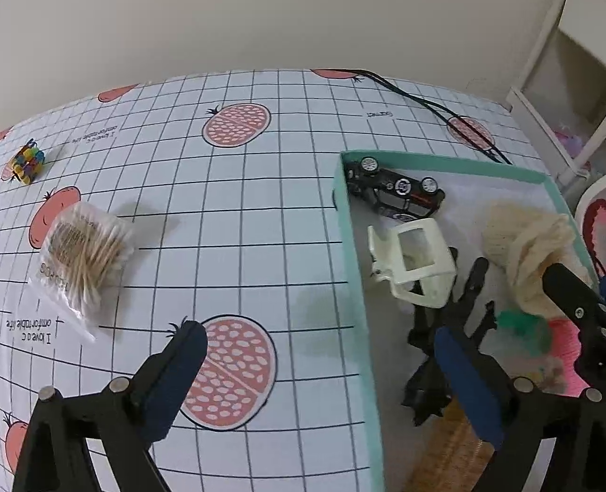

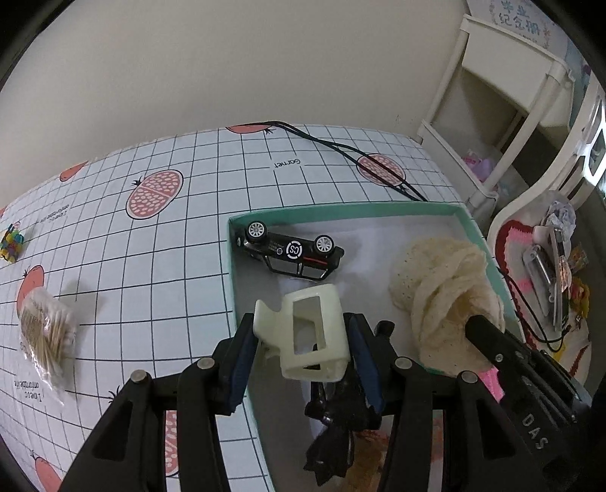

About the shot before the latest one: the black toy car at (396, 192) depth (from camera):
18 cm
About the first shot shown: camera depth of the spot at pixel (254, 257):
19 cm
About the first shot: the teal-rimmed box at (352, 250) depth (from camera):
16 cm
